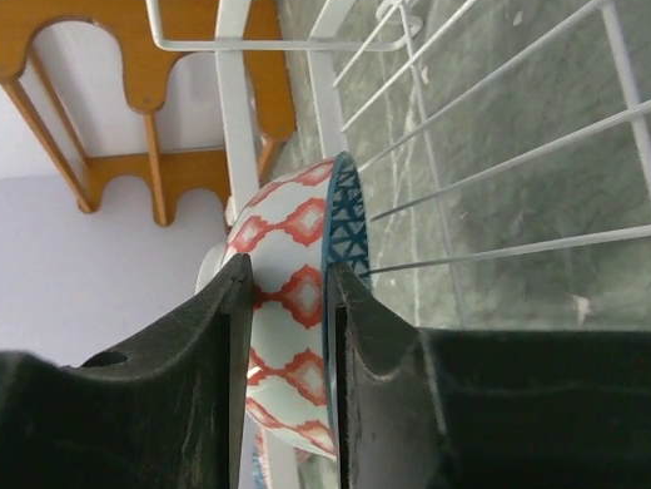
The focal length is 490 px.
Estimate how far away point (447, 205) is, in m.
0.26
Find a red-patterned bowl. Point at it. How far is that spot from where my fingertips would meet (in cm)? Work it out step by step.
Where the fingertips would meet: at (302, 264), depth ≈ 14.9 cm
Red-patterned bowl: at (301, 225), depth ≈ 14.8 cm
Ahead = object depth - fingertip depth = 14.8 - 14.9 = -0.1 cm
Right of the fingertips ≈ 0.0 cm
Down from the fingertips ≈ -1.2 cm
Total distance = √(ahead² + right² + down²) = √((-0.1)² + 0.0² + (-1.2)²) = 1.2 cm
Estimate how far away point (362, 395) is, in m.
0.08
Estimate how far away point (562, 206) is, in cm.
18.5
